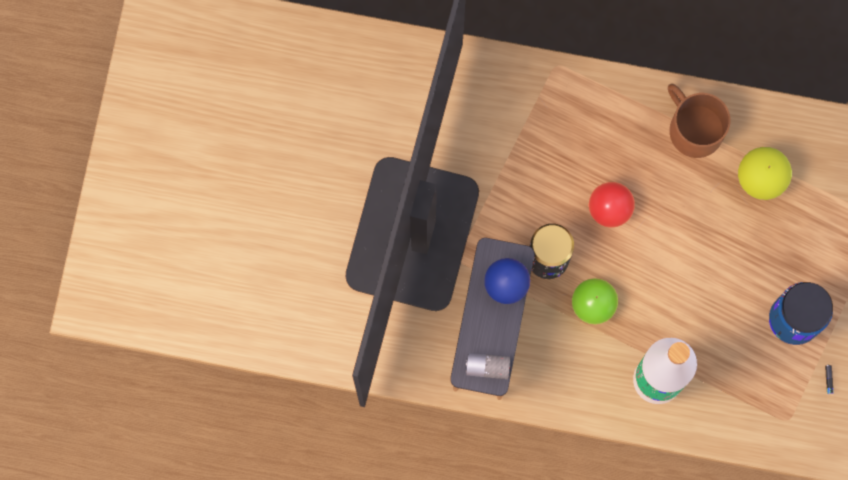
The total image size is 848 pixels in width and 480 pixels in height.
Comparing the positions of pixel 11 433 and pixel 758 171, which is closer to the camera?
pixel 758 171

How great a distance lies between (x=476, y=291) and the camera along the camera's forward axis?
10.742 feet

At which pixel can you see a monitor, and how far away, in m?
(417, 223), 3.253 m

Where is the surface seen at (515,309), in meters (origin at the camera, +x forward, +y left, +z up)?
(3.269, -0.134, -0.102)

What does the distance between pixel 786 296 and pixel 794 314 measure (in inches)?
1.16

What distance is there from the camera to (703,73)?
429.2 centimetres

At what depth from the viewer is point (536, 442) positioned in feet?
13.822

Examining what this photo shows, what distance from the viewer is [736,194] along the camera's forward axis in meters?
3.505

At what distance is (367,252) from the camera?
11.414 ft

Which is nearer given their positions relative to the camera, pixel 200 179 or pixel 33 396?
pixel 200 179

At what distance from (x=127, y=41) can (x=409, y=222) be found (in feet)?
1.995

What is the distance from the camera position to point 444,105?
3.385 metres

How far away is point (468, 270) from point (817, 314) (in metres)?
0.541

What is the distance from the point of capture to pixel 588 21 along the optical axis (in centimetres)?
410.5

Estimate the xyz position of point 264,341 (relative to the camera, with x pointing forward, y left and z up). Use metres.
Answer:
(3.463, 0.247, -0.157)

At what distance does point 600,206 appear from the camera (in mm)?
3436

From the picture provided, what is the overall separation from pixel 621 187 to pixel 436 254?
1.000 ft

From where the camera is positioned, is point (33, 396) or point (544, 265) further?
point (33, 396)
